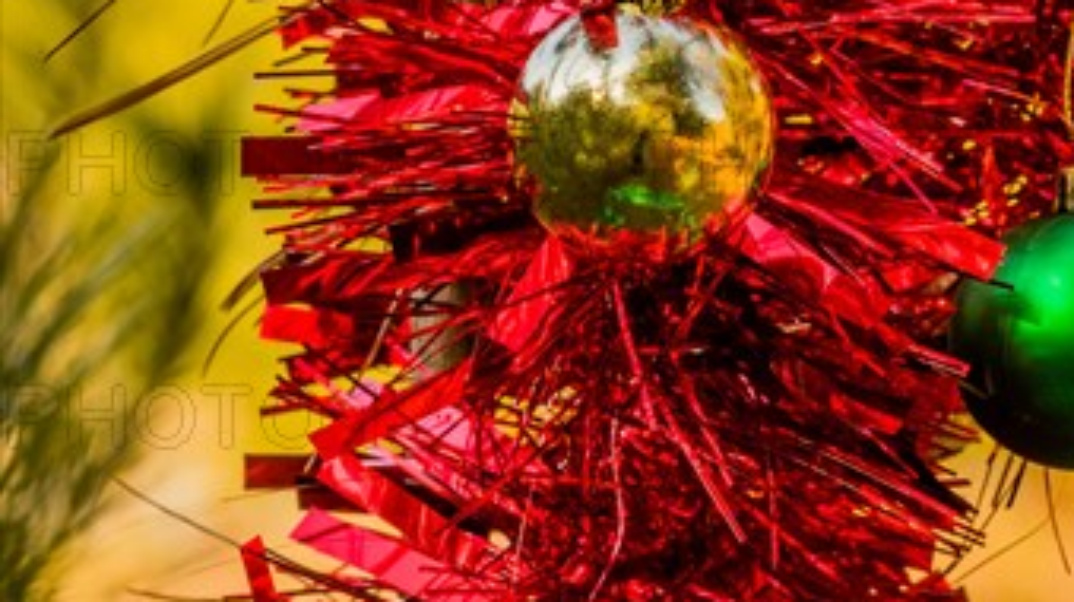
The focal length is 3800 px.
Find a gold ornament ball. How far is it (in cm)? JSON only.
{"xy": [641, 131], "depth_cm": 55.8}
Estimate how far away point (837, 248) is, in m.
0.616
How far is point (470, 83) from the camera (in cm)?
61.1
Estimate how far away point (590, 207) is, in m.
0.561
